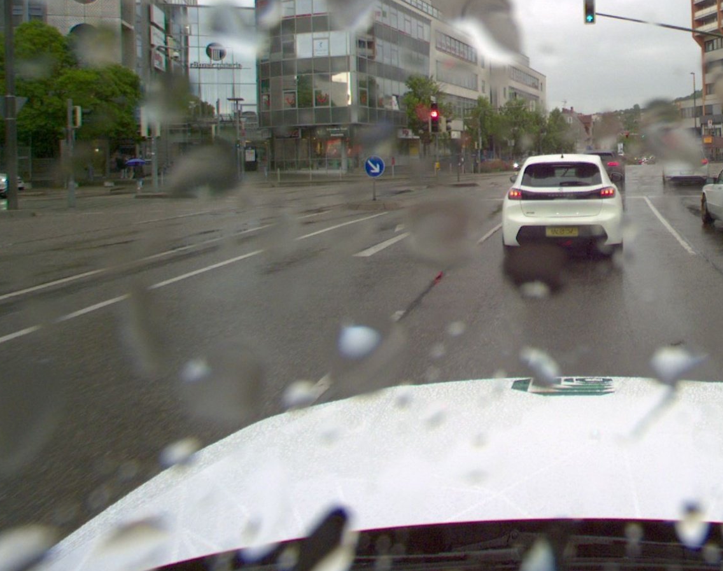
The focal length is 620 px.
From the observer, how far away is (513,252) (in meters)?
8.10

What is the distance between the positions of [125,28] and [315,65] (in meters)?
14.5

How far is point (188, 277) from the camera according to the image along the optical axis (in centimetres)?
843

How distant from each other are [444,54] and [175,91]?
2787cm

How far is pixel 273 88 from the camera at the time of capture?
66338 mm

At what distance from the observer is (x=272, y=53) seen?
183 feet

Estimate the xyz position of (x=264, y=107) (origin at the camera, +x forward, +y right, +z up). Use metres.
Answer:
(58.46, -8.37, 15.76)

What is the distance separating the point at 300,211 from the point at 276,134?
137 feet

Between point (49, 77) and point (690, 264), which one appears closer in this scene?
point (690, 264)

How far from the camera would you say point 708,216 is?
10.5m

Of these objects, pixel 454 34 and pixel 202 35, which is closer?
pixel 202 35

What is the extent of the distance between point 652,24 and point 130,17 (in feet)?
151

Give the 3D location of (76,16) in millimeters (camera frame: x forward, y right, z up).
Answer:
(51557, -20607, 20138)

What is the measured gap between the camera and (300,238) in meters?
11.5

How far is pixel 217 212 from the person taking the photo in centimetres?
1822

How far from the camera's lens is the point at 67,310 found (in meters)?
7.07

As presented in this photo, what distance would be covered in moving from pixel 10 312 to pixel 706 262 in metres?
7.48

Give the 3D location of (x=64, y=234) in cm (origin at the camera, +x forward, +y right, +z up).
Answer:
(1436, -544, 116)

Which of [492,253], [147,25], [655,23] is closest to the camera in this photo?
[492,253]

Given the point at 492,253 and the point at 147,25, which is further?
the point at 147,25

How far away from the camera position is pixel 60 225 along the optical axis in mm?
16264

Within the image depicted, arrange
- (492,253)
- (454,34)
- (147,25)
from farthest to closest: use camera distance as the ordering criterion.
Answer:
(454,34) > (147,25) > (492,253)

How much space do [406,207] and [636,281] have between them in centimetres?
994
